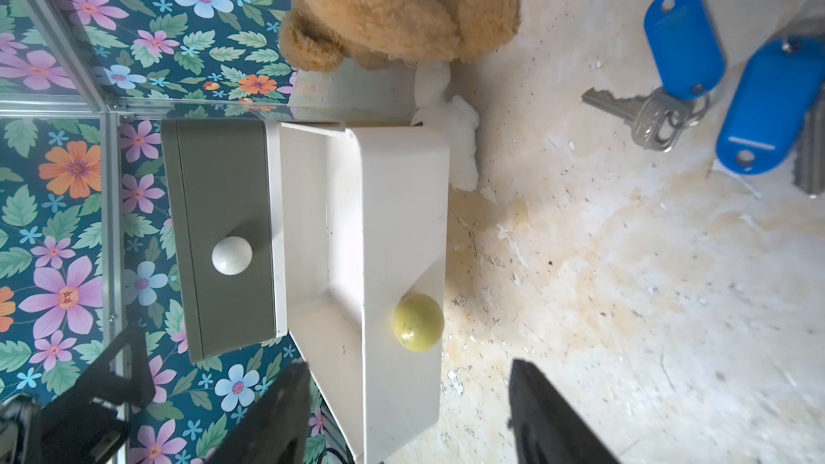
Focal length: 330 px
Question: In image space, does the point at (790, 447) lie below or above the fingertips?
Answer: below

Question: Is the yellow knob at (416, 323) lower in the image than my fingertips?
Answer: no

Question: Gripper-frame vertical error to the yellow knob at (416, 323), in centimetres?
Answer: down 5.1

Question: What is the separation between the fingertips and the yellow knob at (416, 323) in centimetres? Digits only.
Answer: 8.6

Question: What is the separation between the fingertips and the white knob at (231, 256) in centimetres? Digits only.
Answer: 21.8

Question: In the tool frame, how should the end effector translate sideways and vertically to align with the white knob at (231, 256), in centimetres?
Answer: left 13.7 / down 7.5

